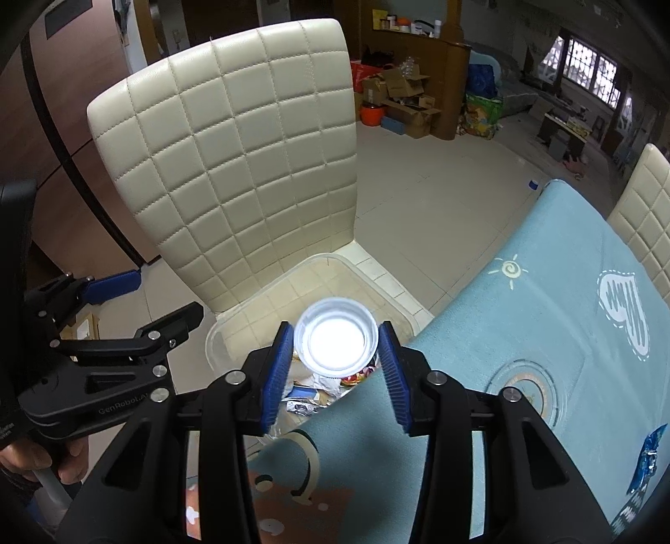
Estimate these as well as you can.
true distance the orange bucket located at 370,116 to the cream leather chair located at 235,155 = 78.1 in.
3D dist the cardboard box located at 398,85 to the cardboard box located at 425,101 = 9.7 in.
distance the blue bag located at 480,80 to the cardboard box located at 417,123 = 36.7 in.
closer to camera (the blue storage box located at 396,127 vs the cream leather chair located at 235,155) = The cream leather chair.
